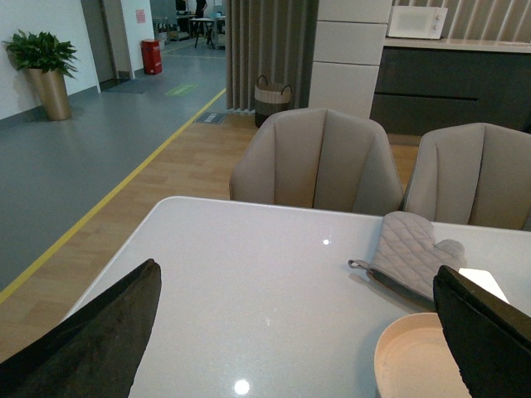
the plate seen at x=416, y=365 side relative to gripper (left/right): right
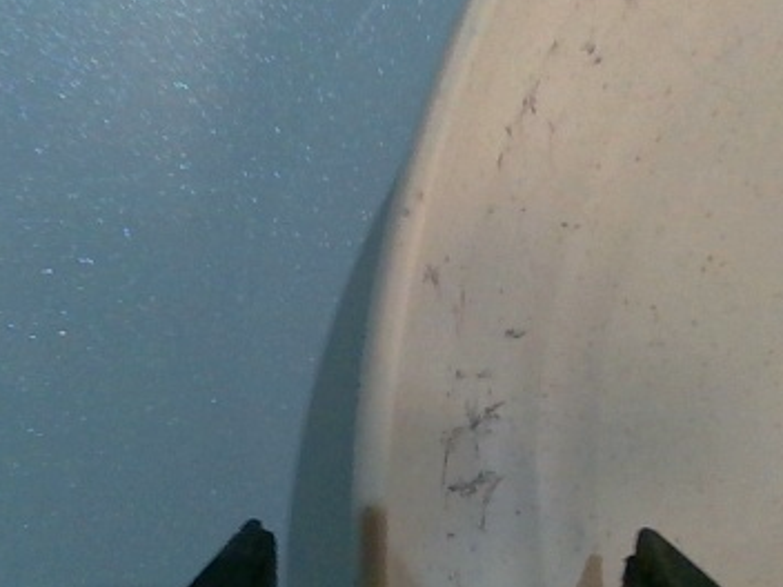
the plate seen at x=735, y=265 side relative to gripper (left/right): right
